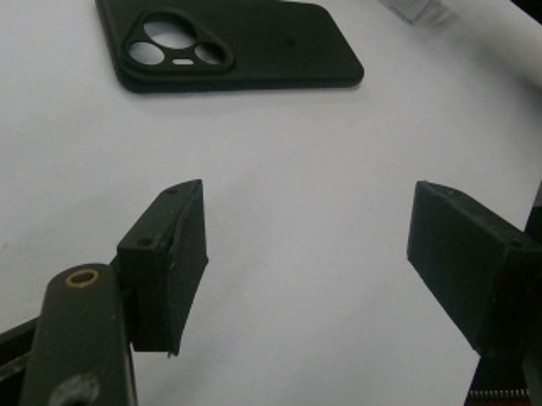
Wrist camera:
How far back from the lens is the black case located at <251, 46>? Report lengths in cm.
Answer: 22.6
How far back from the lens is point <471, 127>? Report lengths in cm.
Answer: 29.3
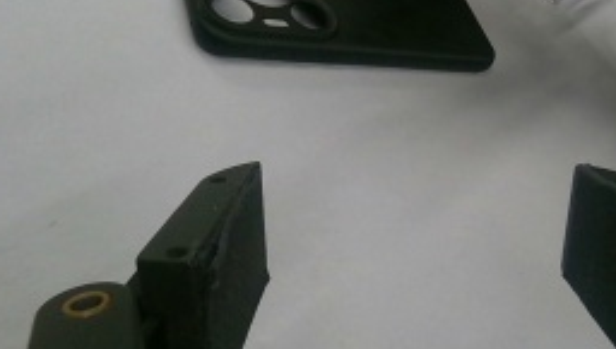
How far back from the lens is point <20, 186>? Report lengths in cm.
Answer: 16.8
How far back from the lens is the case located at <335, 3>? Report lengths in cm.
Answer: 25.6
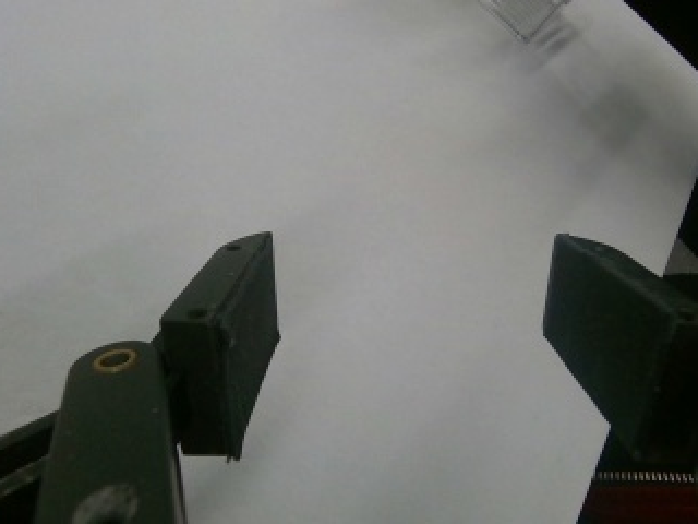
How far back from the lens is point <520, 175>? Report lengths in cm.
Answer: 26.6
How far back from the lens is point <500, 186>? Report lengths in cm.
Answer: 25.4
